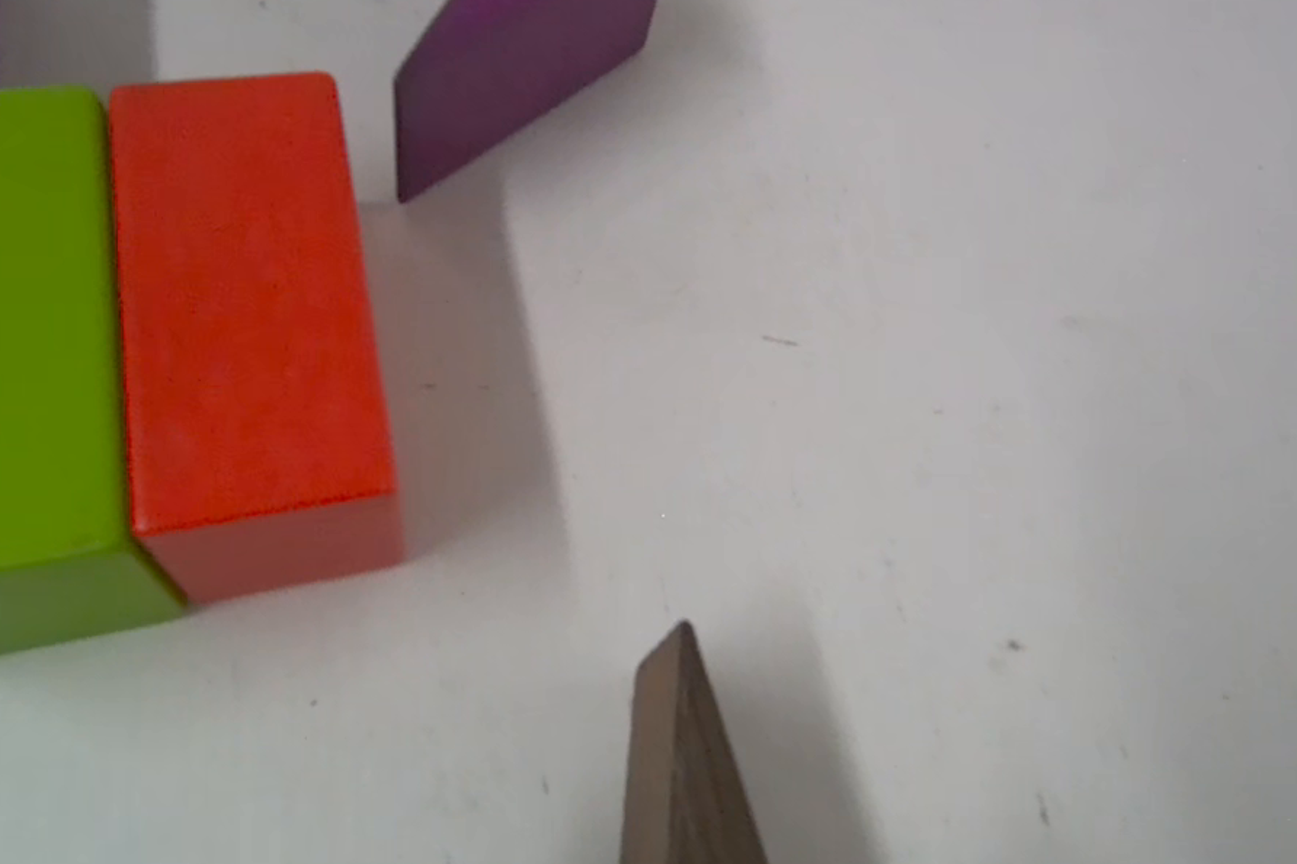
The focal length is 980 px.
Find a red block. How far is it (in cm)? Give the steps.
Position in the image: (252, 380)
Edge pixels: (124, 349), (371, 320)
Size in the image = √((371 - 124)² + (349 - 320)²) = 249 px
Real size ≈ 2.9 cm
Depth = focal length · real size / size in the image = 980 · 2.9 / 249 = 11.4 cm
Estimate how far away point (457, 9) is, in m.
0.144
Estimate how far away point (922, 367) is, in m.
0.173
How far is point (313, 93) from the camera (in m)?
0.134
